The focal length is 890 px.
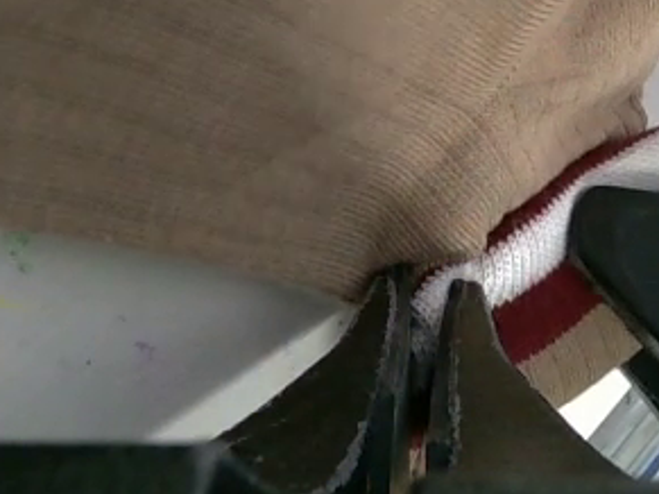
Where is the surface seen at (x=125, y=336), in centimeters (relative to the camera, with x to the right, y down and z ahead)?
(-2.6, 1.2, 12.2)

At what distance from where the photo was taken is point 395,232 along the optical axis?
0.136 meters

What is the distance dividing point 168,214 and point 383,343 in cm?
3.1

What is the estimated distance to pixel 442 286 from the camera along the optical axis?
0.451 ft

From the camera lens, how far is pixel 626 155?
0.156 metres

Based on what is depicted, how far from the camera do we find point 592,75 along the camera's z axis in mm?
143

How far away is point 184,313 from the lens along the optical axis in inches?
5.02

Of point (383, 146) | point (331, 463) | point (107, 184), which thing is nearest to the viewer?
point (331, 463)

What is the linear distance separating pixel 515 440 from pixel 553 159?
0.079m

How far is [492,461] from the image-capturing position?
0.076 m

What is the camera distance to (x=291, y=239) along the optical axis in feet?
0.414

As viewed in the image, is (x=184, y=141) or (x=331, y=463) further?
(x=184, y=141)

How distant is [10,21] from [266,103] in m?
0.033

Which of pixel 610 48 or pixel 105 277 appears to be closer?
pixel 105 277

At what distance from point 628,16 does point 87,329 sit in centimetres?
9.6

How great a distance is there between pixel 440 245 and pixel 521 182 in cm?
1.9

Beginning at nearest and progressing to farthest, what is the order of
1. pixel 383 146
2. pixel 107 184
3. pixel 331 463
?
pixel 331 463
pixel 107 184
pixel 383 146

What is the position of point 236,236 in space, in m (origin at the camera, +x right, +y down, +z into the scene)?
(-0.012, -0.001, 0.120)

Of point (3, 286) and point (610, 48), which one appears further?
point (610, 48)

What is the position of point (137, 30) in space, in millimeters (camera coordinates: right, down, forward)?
(-20, -23, 97)

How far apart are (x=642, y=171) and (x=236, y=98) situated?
0.083m

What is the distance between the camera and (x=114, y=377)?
12.5 cm

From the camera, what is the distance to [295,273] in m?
0.131
